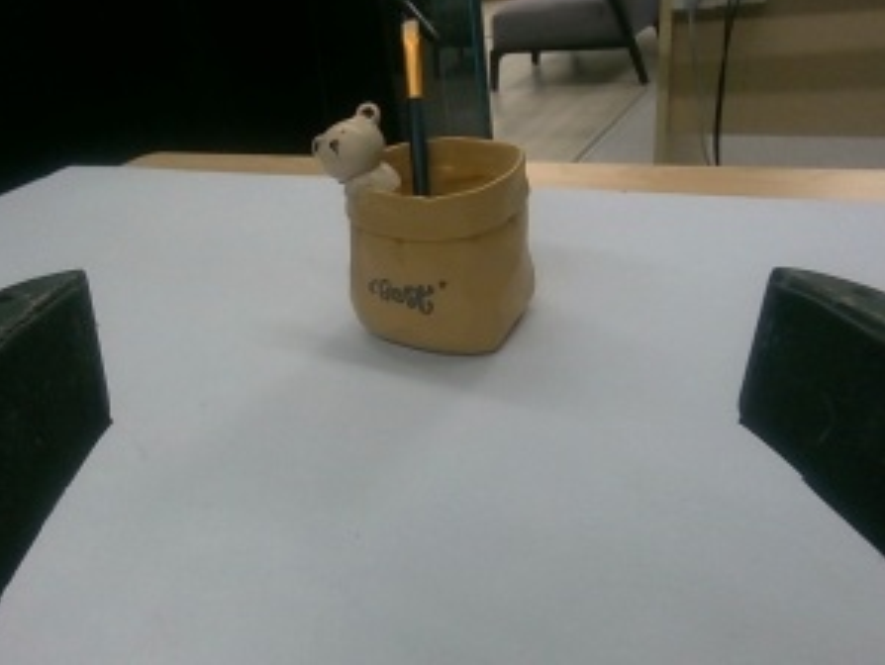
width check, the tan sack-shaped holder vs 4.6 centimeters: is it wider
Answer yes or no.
Yes.
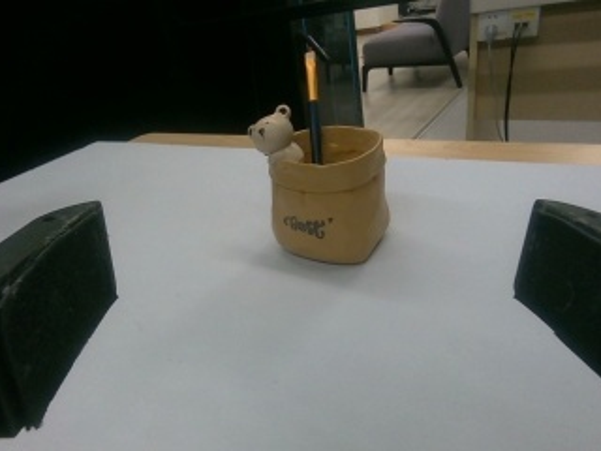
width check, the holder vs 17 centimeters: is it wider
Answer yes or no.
No.
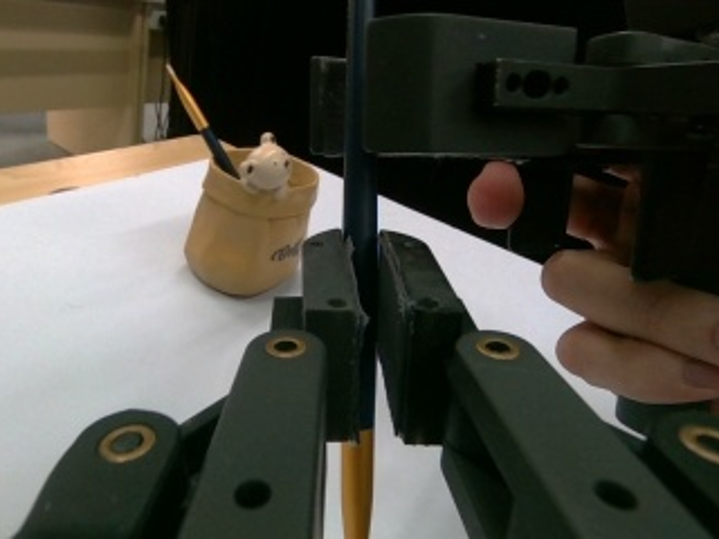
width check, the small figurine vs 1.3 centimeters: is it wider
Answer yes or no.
Yes.
